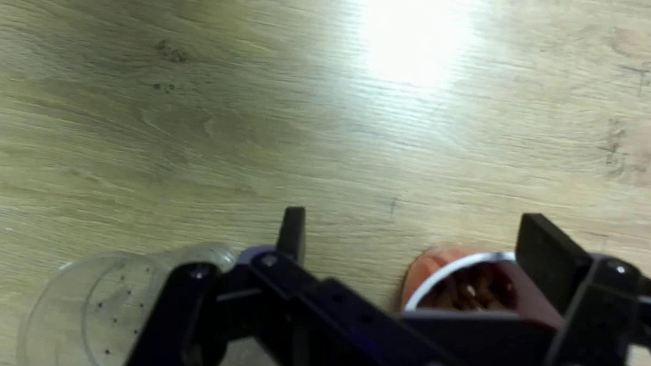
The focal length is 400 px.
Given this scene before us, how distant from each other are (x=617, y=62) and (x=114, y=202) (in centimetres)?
38.1

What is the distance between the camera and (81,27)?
0.306m

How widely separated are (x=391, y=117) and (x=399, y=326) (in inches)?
8.90

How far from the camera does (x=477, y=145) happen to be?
288mm

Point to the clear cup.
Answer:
(60, 317)

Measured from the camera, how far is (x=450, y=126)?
0.289 m

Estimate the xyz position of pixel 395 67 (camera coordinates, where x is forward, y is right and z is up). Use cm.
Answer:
(28.8, 5.1, 8.4)

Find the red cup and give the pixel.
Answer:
(420,276)

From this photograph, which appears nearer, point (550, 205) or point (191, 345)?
point (191, 345)

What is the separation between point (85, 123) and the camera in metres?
0.306

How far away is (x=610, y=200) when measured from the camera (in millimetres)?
285

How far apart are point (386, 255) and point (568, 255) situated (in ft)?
0.577

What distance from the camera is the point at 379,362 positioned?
2.83 inches

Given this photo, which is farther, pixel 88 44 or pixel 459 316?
pixel 88 44

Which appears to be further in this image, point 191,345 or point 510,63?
point 510,63

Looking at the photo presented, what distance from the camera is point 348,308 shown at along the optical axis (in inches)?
3.47

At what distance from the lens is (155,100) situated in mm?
301

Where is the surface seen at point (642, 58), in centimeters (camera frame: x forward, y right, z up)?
(27.8, 22.2, 8.7)
